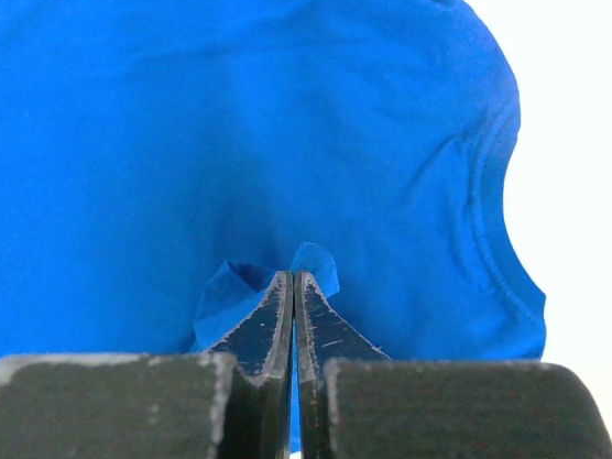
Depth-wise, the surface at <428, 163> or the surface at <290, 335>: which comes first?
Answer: the surface at <290, 335>
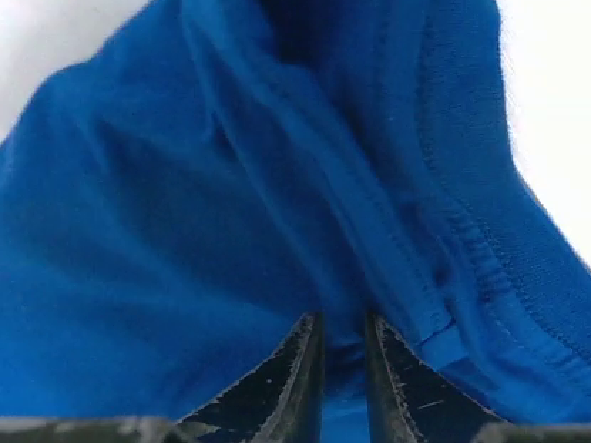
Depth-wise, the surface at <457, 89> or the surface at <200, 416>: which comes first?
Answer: the surface at <200, 416>
